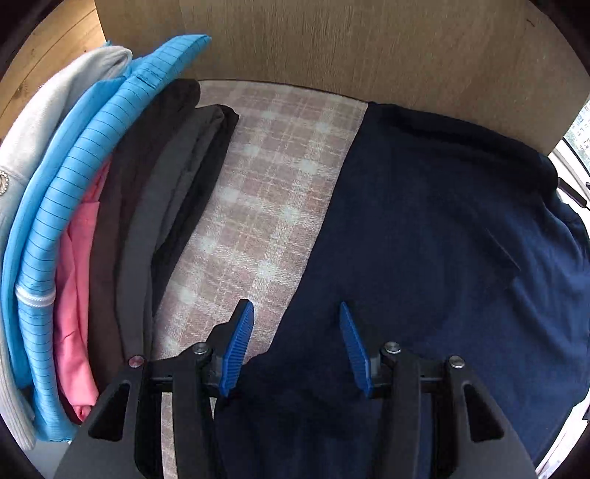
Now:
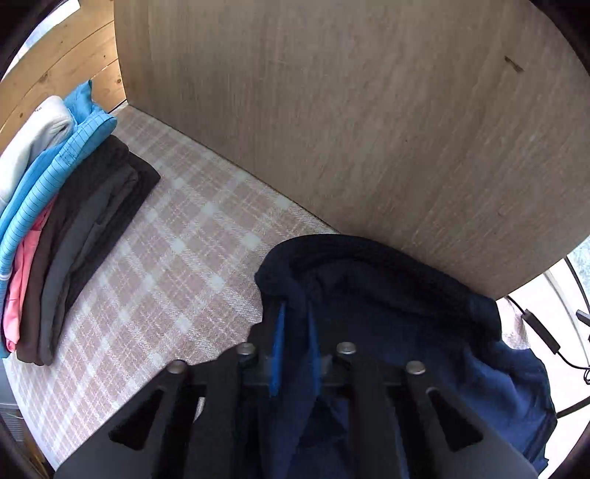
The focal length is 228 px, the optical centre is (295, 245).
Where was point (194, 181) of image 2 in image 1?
[286, 110]
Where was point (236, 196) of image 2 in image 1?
[342, 113]
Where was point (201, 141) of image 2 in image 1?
[268, 80]
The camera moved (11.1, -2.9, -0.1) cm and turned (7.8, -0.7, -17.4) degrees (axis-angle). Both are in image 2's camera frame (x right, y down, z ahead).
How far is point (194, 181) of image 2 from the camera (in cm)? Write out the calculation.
Match in image 1: (286, 110)
Lens distortion: too large to triangulate
Estimated depth ≈ 17.6 cm
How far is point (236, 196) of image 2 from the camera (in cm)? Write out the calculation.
Match in image 1: (342, 113)
Lens distortion: too large to triangulate
Estimated depth ≈ 16.8 cm
